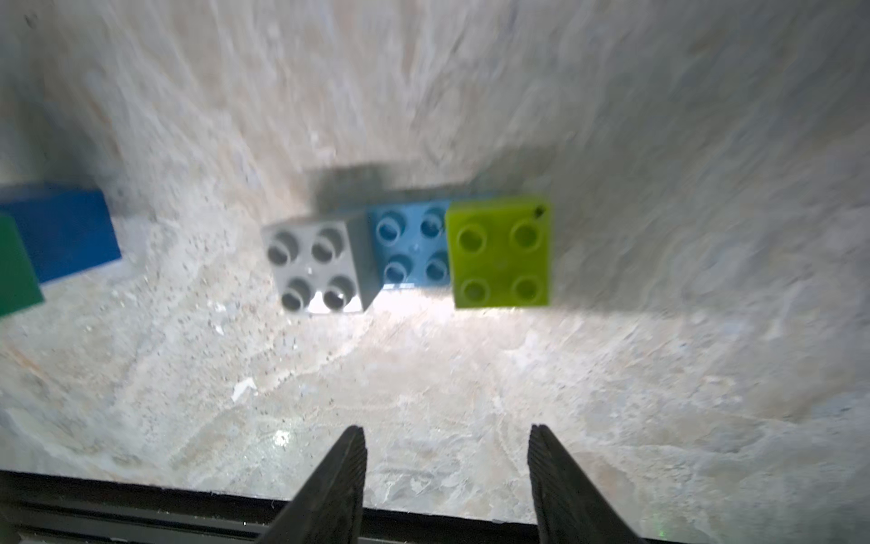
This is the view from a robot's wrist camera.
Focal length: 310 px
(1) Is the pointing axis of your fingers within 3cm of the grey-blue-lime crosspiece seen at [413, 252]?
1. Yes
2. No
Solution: 2. No
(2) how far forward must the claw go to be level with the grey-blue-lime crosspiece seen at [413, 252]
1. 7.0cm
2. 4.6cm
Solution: 2. 4.6cm
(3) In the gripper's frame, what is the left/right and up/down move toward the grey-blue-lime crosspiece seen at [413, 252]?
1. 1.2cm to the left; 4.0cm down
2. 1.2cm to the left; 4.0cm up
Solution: 2. 1.2cm to the left; 4.0cm up
